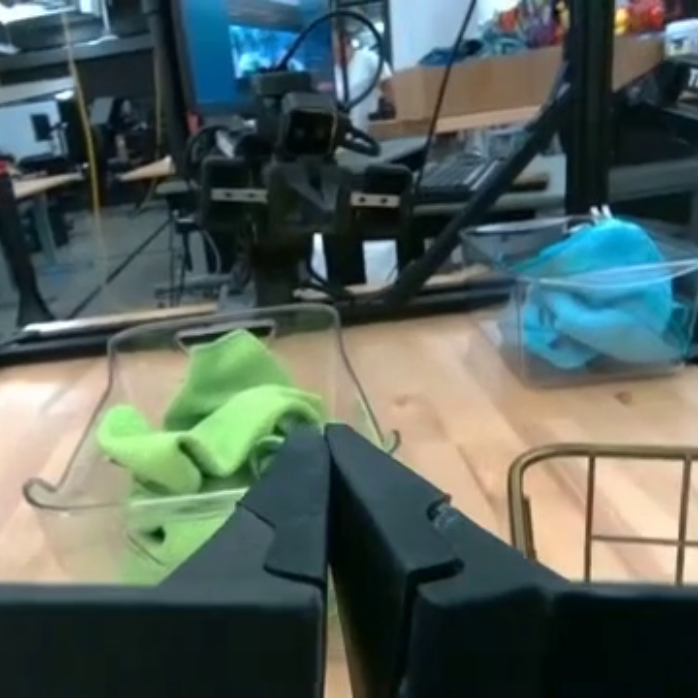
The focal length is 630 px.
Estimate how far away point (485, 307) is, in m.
0.667
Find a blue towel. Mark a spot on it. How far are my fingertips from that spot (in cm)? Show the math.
Where the fingertips would meet: at (323, 465), depth ~ 11.0 cm
Blue towel: at (598, 311), depth ~ 51.6 cm
Ahead = object depth - fingertip depth = 51.6 - 11.0 = 40.6 cm
Right of the fingertips ~ 26.4 cm
Down from the fingertips ~ -5.5 cm
Distance = sqrt(ahead**2 + right**2 + down**2) = sqrt(40.6**2 + 26.4**2 + (-5.5)**2) = 48.7 cm
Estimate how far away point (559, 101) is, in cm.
68.1
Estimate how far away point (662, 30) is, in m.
2.448
